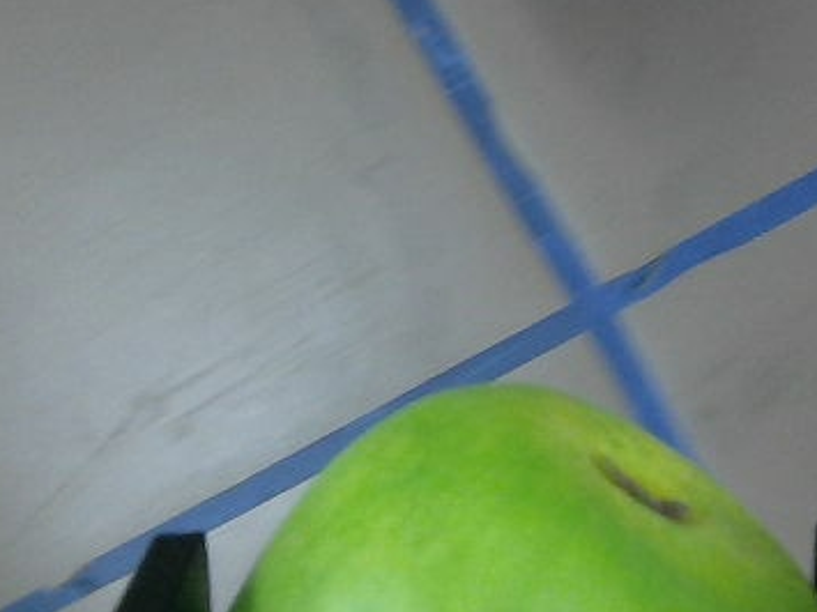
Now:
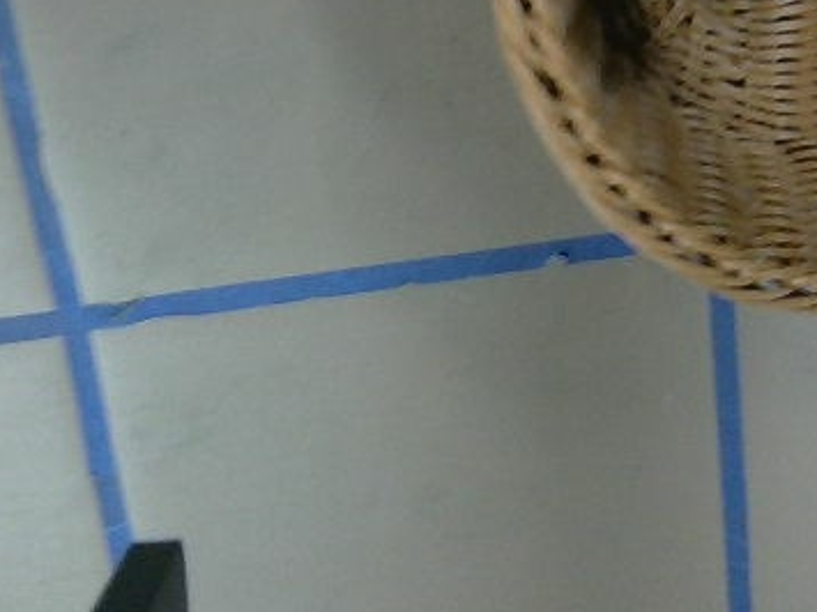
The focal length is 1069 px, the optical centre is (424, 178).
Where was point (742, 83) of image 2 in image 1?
out of view
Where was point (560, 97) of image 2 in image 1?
out of view
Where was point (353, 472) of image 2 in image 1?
out of view
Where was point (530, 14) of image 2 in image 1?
out of view
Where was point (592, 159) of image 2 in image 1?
out of view
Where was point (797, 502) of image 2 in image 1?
out of view
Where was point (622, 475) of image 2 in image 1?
out of view
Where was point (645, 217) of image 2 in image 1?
out of view
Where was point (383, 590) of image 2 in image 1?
out of view
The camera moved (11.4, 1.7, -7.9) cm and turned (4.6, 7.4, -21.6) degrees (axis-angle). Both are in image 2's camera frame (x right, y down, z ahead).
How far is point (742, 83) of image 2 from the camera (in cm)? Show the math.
Same point in image 1: out of view, so can't triangulate
Depth by eye ~ 36.7 cm
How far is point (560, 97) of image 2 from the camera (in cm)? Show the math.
Same point in image 1: out of view, so can't triangulate
Depth by eye ~ 30.3 cm
